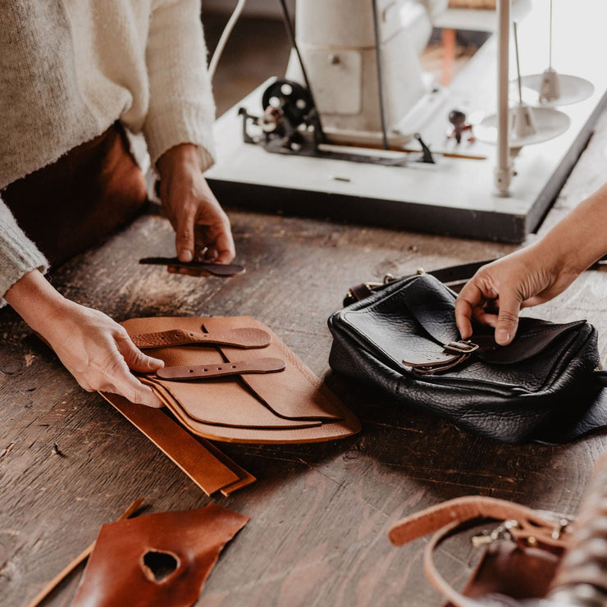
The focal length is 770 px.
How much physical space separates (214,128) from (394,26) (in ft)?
1.72

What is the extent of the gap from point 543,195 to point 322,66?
1.83ft

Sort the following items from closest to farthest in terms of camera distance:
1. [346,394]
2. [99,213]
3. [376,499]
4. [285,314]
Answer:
[376,499]
[346,394]
[285,314]
[99,213]

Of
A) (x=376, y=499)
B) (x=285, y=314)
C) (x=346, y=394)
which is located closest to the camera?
(x=376, y=499)

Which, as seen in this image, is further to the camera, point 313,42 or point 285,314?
point 313,42

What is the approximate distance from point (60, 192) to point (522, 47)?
4.56ft

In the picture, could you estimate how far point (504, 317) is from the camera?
3.37 feet

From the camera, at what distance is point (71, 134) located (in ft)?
4.25

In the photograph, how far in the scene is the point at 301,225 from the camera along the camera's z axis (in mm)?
1582

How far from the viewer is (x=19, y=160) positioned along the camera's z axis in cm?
122

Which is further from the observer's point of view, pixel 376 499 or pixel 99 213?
pixel 99 213

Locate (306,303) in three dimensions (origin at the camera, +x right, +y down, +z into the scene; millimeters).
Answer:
(5, 1, 1305)

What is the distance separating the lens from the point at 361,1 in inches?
62.6

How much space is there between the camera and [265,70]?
140 inches

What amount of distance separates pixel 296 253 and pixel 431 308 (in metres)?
0.43

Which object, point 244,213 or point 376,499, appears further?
point 244,213

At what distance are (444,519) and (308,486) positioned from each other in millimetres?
216

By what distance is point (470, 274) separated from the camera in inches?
49.9

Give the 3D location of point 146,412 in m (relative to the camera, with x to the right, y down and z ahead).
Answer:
(-0.21, 0.15, 1.04)

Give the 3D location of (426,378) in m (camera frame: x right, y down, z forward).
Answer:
(0.16, 0.10, 0.98)

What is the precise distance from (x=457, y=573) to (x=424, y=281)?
0.46 metres

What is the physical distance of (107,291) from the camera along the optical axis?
1378mm

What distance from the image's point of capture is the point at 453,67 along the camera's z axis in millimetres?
2967
